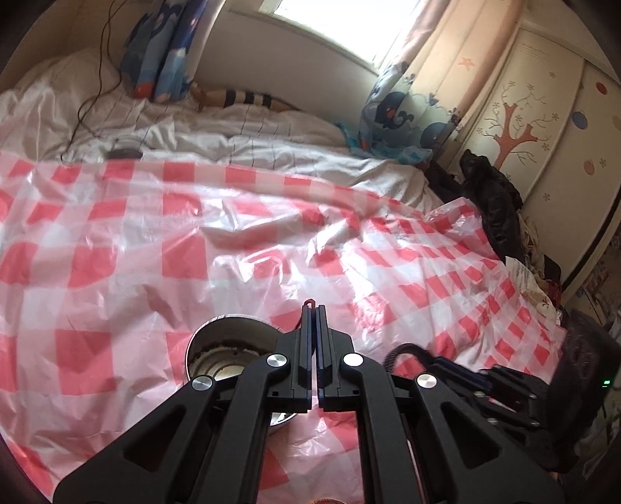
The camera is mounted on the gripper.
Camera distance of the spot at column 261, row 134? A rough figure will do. about 63 centimetres
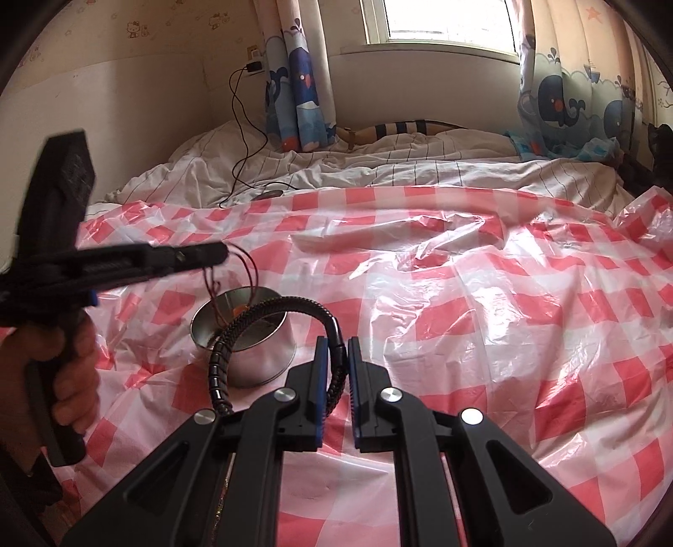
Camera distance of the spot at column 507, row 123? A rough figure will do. about 69 centimetres
